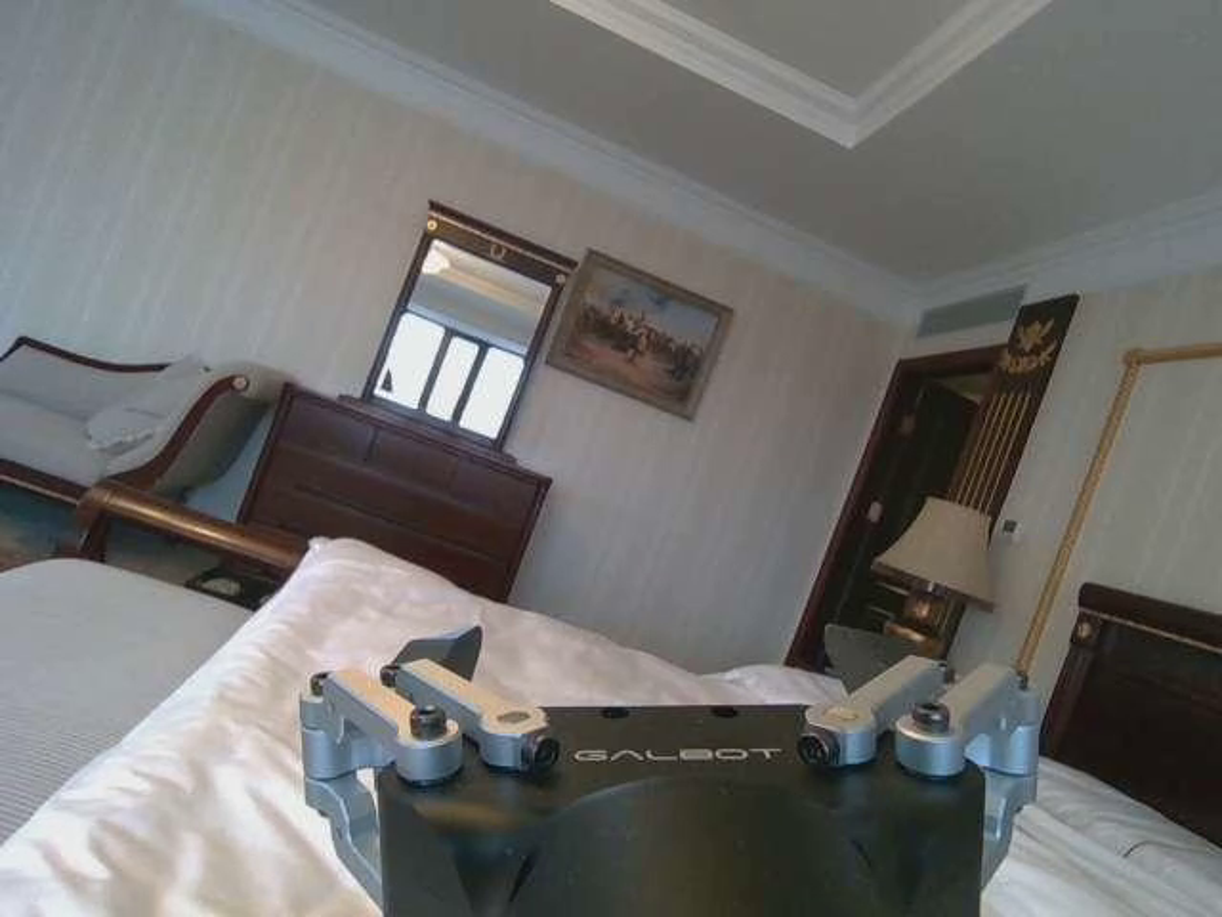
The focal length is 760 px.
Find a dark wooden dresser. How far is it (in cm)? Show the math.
Position in the image: (346, 469)
Opposite edges: (264, 451), (529, 532)
Size in pixels = √((529 - 264)² + (532 - 451)²) = 277 px
Real size ≈ 113.1 cm
Distance = focal length · real size / size in pixels = 760 · 113.1 / 277 = 310.3 cm
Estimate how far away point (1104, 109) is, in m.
2.24
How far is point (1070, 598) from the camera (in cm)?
241.3
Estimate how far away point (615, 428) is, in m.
3.79
